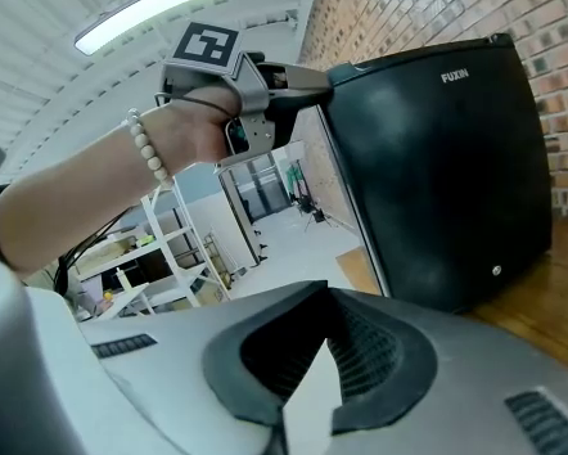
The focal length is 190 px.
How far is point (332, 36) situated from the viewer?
39.42 inches

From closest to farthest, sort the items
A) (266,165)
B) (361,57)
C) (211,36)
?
(211,36)
(361,57)
(266,165)

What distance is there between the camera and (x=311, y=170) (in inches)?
145.96

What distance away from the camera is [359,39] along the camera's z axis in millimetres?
777

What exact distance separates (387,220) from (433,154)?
11.9cm

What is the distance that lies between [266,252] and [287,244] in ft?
1.296

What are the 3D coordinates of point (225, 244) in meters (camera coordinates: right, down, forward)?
(-0.905, 0.279, 3.090)

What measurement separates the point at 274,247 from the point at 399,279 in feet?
11.508

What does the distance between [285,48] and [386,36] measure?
1.582 metres

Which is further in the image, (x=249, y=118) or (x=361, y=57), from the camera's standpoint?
(x=361, y=57)

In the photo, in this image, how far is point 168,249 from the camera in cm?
148.2

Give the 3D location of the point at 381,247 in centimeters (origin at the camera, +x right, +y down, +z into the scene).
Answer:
(14.6, 3.5, 27.6)

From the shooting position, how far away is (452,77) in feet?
0.518

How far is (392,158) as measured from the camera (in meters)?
0.226

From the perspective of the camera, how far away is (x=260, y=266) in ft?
10.260

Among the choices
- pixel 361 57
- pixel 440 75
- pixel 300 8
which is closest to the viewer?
pixel 440 75

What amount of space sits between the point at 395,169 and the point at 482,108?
0.602 ft

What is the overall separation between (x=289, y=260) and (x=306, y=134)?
6.651 ft

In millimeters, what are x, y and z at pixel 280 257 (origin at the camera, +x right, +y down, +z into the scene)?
(-55, 478, 3154)

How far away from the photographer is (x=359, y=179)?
0.822ft

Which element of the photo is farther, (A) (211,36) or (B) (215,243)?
(B) (215,243)

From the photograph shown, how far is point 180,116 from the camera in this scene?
156mm

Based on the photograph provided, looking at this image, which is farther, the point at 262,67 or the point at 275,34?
the point at 275,34
